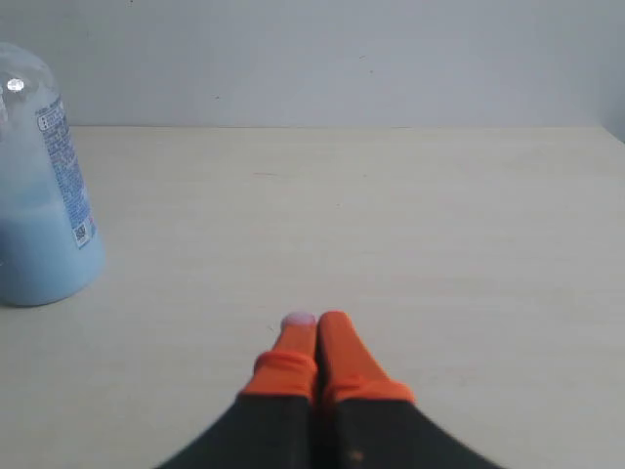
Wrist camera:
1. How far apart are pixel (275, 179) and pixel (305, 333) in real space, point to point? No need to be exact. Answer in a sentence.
It comes to 478 millimetres.
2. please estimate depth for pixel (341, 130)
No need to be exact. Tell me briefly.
Estimated at 694 millimetres.
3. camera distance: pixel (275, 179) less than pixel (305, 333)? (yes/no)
no
